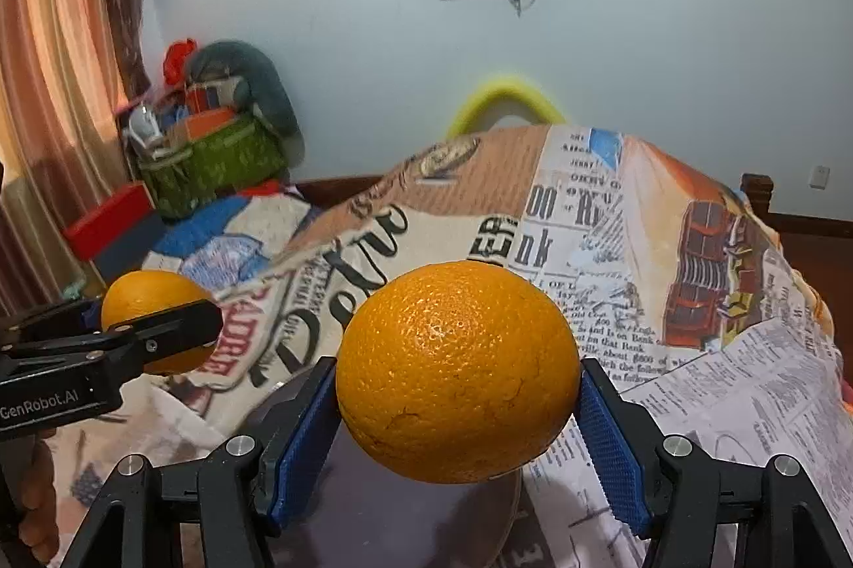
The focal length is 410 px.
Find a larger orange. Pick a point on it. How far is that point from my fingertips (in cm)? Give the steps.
Where the fingertips would meet: at (458, 378), depth: about 12.9 cm
Larger orange: at (458, 365), depth: about 8.7 cm
Ahead = object depth - fingertip depth = 8.7 - 12.9 = -4.2 cm
Right of the fingertips: about 0.0 cm
Down from the fingertips: about -1.5 cm
Distance = sqrt(ahead^2 + right^2 + down^2) = sqrt((-4.2)^2 + 0.0^2 + (-1.5)^2) = 4.5 cm
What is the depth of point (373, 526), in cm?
19.7
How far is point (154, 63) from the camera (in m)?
1.48
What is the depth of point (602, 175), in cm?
49.1
